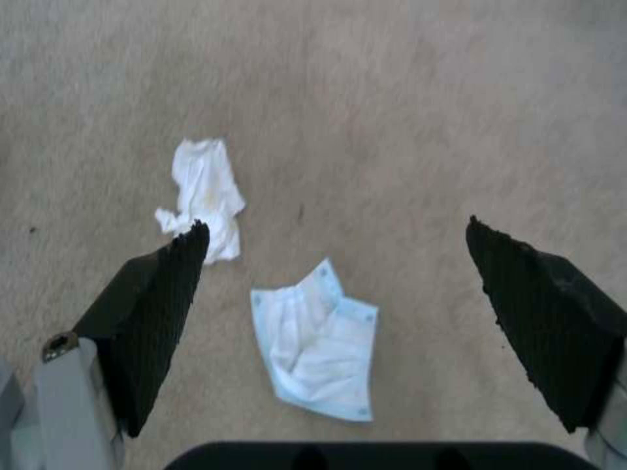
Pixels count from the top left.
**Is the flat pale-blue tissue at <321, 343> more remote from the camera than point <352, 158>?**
no

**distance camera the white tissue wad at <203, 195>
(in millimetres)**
343 millimetres

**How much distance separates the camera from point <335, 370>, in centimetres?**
30 centimetres

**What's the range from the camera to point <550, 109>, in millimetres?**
422 millimetres

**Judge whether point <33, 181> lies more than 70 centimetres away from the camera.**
no

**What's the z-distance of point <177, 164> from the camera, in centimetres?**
35 centimetres

